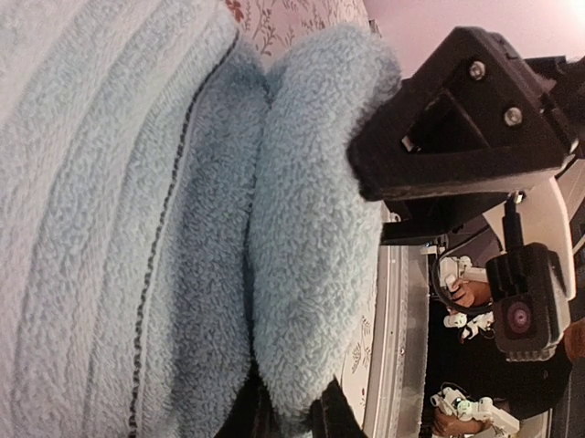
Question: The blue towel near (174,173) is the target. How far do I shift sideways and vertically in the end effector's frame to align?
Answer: left 1.2 inches, up 2.5 inches

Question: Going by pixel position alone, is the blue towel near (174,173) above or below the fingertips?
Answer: above

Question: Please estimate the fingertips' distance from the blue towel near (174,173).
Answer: 2.8 inches

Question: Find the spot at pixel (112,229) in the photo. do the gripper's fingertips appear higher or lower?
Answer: lower

